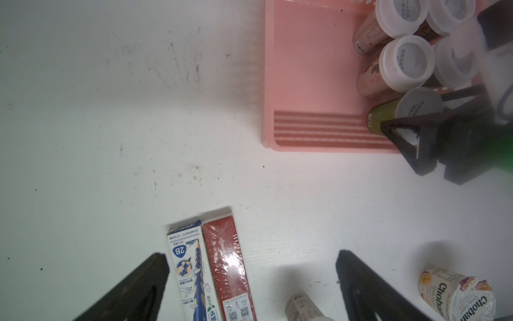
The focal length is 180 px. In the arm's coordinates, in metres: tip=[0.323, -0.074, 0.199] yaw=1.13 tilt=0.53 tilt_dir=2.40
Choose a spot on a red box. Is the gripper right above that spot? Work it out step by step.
Red box: at (229, 262)
Going straight down, the gripper lands at: (233, 197)
Error right in the picture ~ -0.008 m
Error up in the picture ~ -0.087 m
Picture right, in the arm's axes = (cos(yaw), sin(yaw)) = (cos(1.13), sin(1.13)) = (0.427, 0.904)
Picture up, in the arm's axes = (-sin(yaw), cos(yaw)) = (-0.904, 0.427)
Move = error right * picture right + error up * picture up = -0.008 * (0.427, 0.904) + (-0.087) * (-0.904, 0.427) = (0.075, -0.044) m
Goal = tip + move = (0.323, -0.074) + (0.075, -0.044) = (0.398, -0.118) m
Distance to move = sqrt(0.075**2 + (-0.044)**2) = 0.087 m
Lined up (within 0.02 m)? 0.087 >= 0.02, so no
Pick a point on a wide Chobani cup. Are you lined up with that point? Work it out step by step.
Wide Chobani cup: at (458, 297)
Going straight down, the gripper lands at: (233, 197)
Error right in the picture ~ 0.348 m
Error up in the picture ~ -0.150 m
Picture right, in the arm's axes = (cos(yaw), sin(yaw)) = (cos(1.13), sin(1.13)) = (0.427, 0.904)
Picture up, in the arm's axes = (-sin(yaw), cos(yaw)) = (-0.904, 0.427)
Move = error right * picture right + error up * picture up = 0.348 * (0.427, 0.904) + (-0.150) * (-0.904, 0.427) = (0.284, 0.251) m
Goal = tip + move = (0.323, -0.074) + (0.284, 0.251) = (0.607, 0.177) m
Distance to move = sqrt(0.284**2 + 0.251**2) = 0.379 m
Lined up (within 0.02 m)? 0.379 >= 0.02, so no
